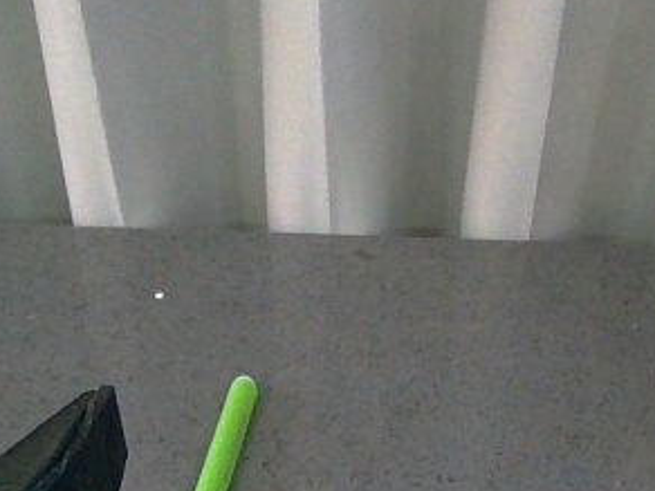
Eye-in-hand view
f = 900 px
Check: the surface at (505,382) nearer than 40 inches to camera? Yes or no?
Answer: Yes
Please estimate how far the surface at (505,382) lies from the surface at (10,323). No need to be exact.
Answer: 12 inches
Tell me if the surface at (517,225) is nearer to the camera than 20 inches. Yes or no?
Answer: No
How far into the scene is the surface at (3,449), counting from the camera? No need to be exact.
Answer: 19 inches
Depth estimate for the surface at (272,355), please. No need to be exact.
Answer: 21 inches
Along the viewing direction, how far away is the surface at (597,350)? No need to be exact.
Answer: 22 inches
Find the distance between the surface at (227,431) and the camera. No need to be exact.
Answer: 19 inches
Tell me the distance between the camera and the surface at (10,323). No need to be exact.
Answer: 23 inches
